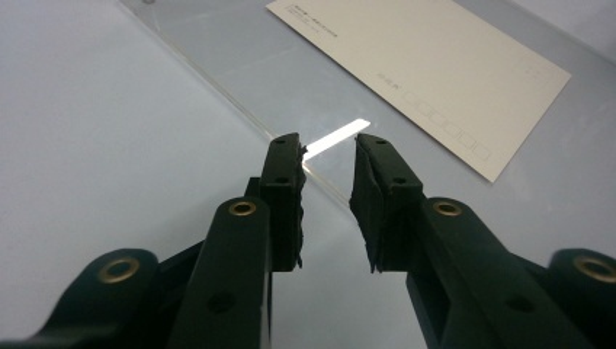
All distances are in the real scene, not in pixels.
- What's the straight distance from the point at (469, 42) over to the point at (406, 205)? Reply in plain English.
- distance from the point at (469, 42) to the point at (406, 205) is roughly 8.2in
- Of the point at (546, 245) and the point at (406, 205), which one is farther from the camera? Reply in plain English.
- As for the point at (406, 205) and the point at (546, 245), the farther away is the point at (546, 245).
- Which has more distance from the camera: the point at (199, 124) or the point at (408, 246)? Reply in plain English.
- From the camera's viewpoint, the farther of the point at (408, 246) and the point at (199, 124) is the point at (199, 124).
